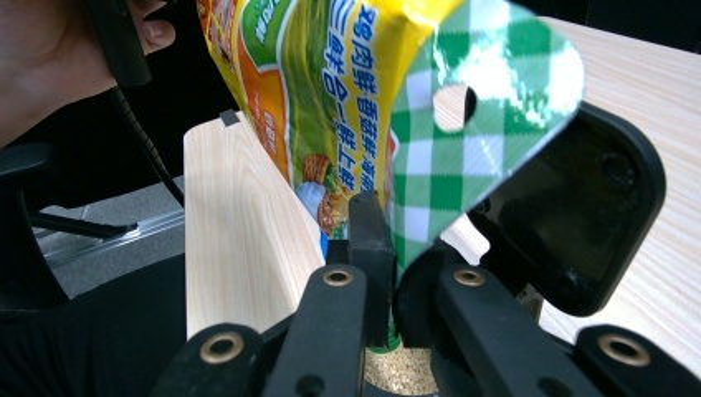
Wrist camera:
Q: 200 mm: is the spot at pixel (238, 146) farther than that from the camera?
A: yep
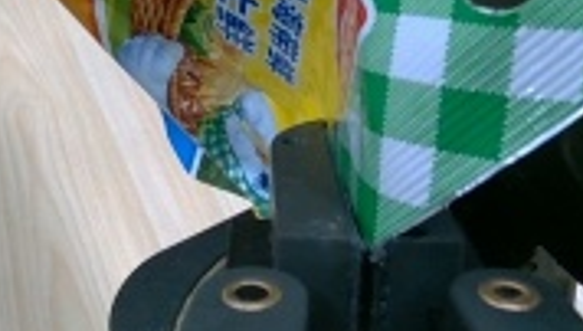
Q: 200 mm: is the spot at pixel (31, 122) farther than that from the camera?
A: yep
